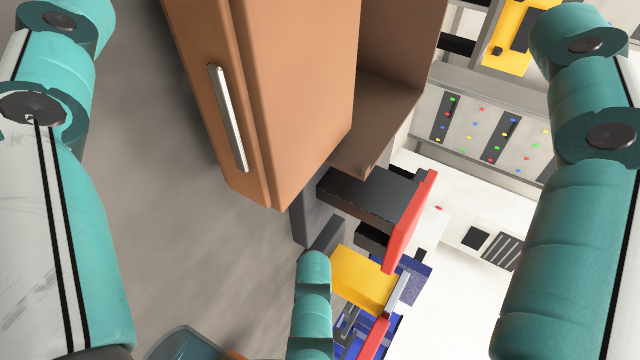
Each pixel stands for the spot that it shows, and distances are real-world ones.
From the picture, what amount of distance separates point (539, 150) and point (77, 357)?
4893 millimetres

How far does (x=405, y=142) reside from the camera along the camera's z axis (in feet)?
17.135

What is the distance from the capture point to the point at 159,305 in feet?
0.860

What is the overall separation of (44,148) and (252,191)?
16.1 centimetres

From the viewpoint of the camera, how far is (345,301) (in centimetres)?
117.5

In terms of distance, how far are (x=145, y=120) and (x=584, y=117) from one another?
182 mm

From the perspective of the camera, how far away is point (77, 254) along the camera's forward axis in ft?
0.182

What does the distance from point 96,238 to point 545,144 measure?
15.831 feet

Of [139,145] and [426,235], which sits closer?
[139,145]

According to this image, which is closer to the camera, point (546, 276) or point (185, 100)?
point (546, 276)

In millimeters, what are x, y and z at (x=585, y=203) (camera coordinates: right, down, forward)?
(45, 4, 60)

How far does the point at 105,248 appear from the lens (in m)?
0.061

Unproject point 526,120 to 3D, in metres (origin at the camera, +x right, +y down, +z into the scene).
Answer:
(2.330, -0.671, 4.006)

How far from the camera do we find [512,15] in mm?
1700

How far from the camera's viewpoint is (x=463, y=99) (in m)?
4.247

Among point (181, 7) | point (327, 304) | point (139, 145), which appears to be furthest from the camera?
point (139, 145)

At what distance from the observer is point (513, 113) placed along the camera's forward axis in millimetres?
4031

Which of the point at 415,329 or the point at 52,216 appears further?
the point at 415,329

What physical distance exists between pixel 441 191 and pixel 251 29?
4.555 metres

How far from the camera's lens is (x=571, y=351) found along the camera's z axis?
0.048 metres

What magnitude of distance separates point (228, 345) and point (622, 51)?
0.441m

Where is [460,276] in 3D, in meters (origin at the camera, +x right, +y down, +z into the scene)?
(1.985, 1.363, 5.015)

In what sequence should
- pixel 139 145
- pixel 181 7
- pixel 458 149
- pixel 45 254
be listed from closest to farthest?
pixel 45 254 → pixel 181 7 → pixel 139 145 → pixel 458 149
